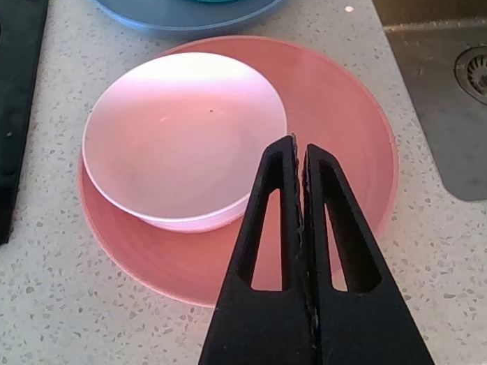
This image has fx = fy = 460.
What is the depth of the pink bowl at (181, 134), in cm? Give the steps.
Physical span ≈ 11.8 cm
Edge pixels: (137, 217), (223, 56)
Span in the image = sqrt((223 - 137)^2 + (217 - 56)^2) = 183 px
Depth = focal length * physical span / span in the image = 460 * 11.8 / 183 = 29.7 cm
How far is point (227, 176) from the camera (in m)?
0.289
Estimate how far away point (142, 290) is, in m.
0.274
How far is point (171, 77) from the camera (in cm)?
30.9
